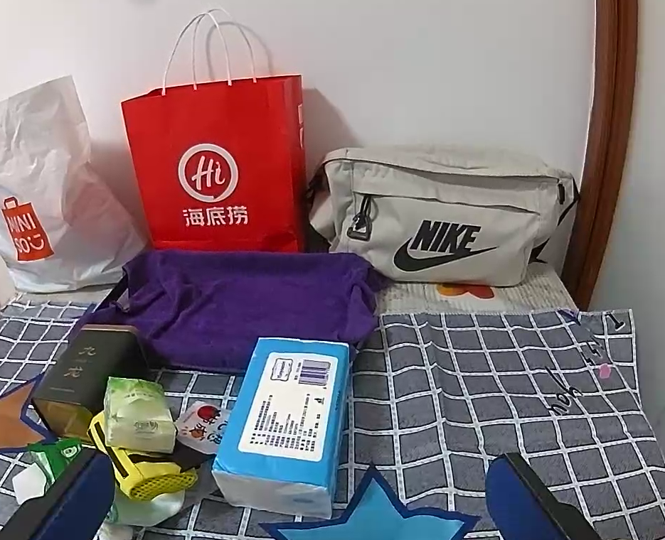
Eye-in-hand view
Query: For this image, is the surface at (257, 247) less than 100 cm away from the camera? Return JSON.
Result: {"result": true}
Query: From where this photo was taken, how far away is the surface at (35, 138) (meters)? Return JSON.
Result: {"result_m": 0.467}
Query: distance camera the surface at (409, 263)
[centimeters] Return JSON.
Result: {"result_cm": 59.2}
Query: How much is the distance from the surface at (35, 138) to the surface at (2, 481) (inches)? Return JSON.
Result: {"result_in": 16.8}
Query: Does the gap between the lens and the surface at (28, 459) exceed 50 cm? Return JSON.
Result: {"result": false}
